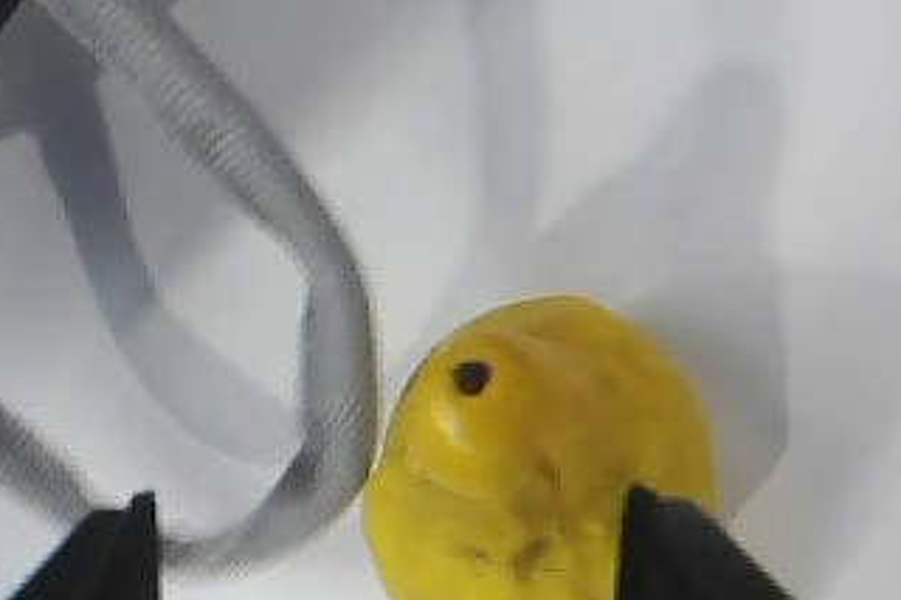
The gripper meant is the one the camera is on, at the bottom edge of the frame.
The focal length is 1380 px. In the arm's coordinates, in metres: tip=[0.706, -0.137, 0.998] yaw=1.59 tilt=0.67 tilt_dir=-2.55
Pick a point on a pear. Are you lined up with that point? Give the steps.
Pear: at (542, 483)
Going straight down, the gripper lands at: (715, 520)
Offset right in the image ≈ -0.020 m
Offset up in the image ≈ 0.009 m
Image right, in the arm's axes = (cos(yaw), sin(yaw)) = (cos(1.59), sin(1.59)) = (-0.019, 1.000)
Image up, in the arm's axes = (-sin(yaw), cos(yaw)) = (-1.000, -0.019)
Move = offset right * image right + offset up * image up = -0.020 * (-0.019, 1.000) + 0.009 * (-1.000, -0.019) = (-0.009, -0.020) m
New position = tip + move = (0.706, -0.137) + (-0.009, -0.020) = (0.697, -0.157) m
Distance to move = sqrt((-0.009)^2 + (-0.020)^2) = 0.022 m
Lined up (within 0.02 m)? 0.022 >= 0.02, so no
